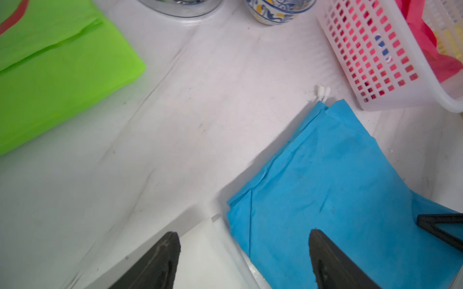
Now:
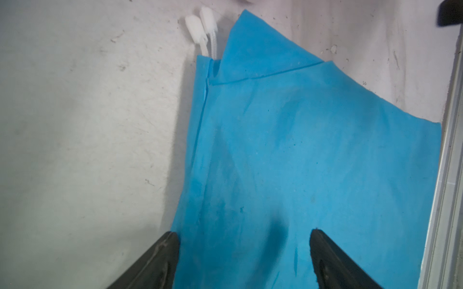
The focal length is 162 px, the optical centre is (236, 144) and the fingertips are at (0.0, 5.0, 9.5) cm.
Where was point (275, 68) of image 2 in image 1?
[349, 124]
